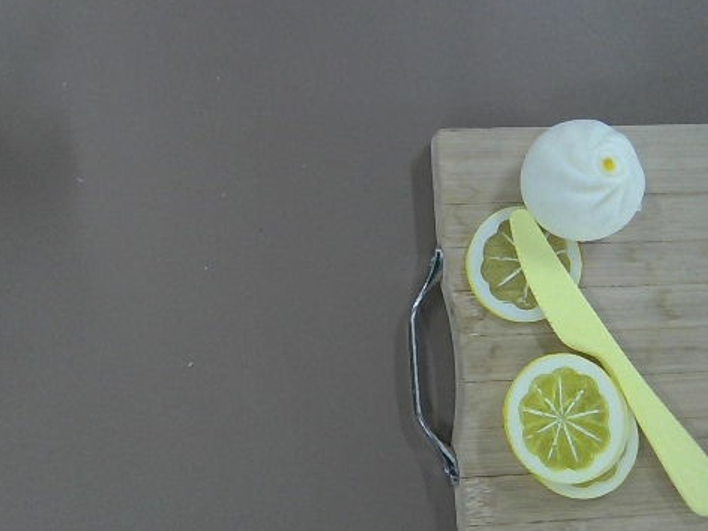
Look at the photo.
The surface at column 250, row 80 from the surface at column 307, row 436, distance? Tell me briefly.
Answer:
Around 18.8 centimetres, point to point.
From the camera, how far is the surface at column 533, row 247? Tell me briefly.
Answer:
Approximately 34.9 centimetres.
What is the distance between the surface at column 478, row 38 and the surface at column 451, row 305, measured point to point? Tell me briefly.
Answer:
Roughly 15.2 centimetres.
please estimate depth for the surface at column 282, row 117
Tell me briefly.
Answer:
Approximately 36.8 centimetres.
